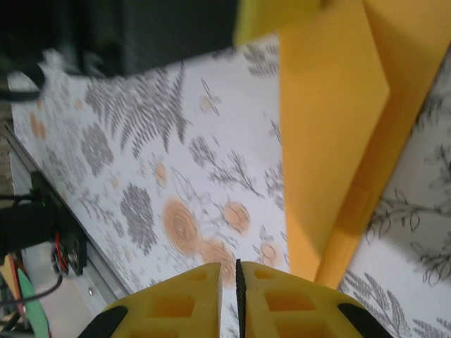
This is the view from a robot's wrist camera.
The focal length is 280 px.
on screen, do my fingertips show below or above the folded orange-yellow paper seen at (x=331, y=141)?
The fingertips appear below the folded orange-yellow paper seen at (x=331, y=141) in the 2D image.

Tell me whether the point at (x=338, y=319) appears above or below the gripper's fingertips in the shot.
The point at (x=338, y=319) appears below the gripper's fingertips in the shot.

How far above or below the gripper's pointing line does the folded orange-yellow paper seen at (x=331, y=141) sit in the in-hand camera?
It's 3.6 centimeters up.

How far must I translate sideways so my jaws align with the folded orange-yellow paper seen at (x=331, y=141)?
4.0 centimeters right to line up with the folded orange-yellow paper seen at (x=331, y=141).

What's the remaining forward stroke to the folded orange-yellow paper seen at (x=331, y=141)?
3.2 centimeters ahead.

